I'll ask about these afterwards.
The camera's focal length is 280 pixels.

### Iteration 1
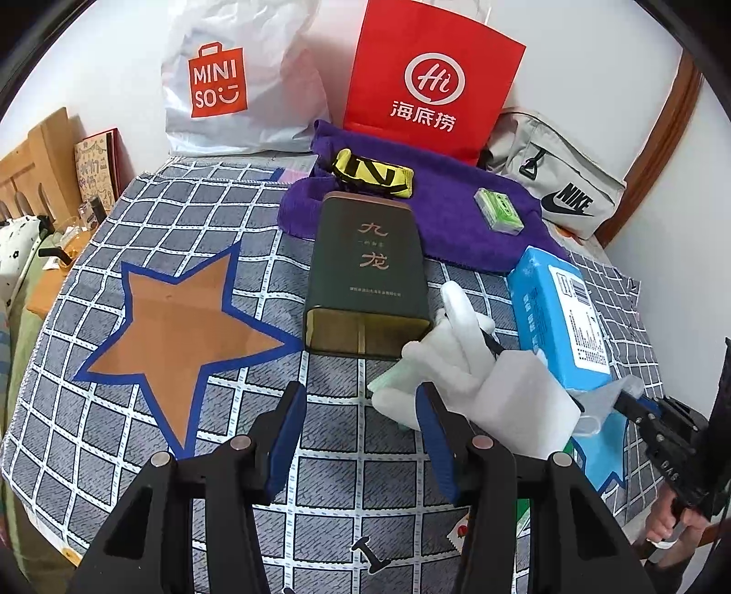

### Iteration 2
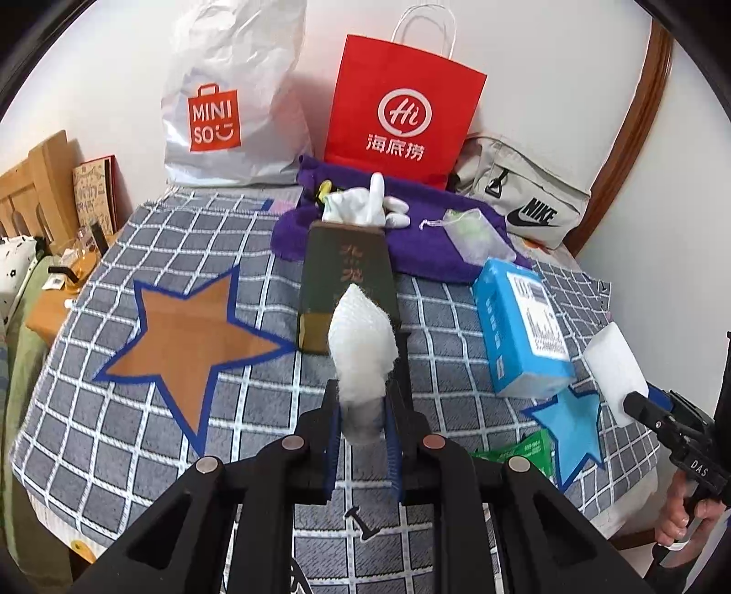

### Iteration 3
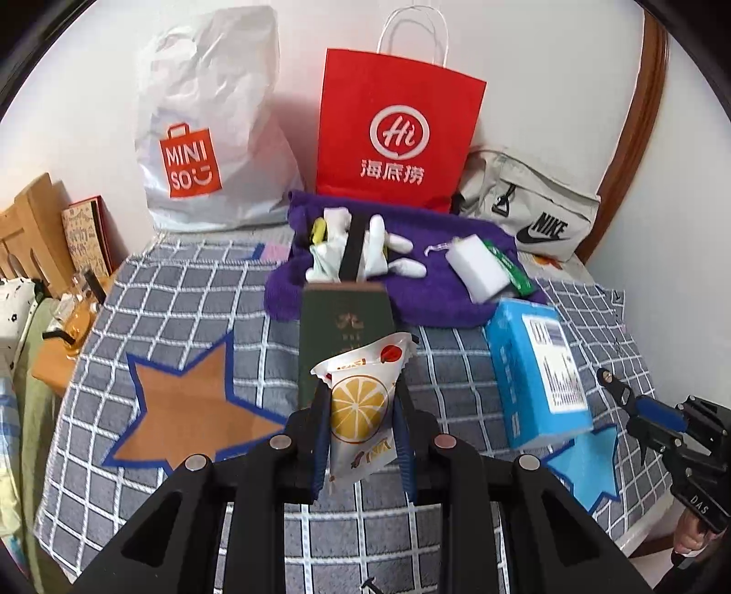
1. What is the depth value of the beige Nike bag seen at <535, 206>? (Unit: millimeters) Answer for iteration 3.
400 millimetres.
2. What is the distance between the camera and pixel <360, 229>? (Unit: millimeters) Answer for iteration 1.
193 millimetres.
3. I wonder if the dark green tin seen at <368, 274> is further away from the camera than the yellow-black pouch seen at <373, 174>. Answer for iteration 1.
No.
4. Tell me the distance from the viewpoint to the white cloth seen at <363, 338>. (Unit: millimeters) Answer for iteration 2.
129 millimetres.
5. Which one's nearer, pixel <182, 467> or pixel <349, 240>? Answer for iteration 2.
Pixel <182, 467>.
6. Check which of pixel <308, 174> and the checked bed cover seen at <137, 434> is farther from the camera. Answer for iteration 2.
Pixel <308, 174>.
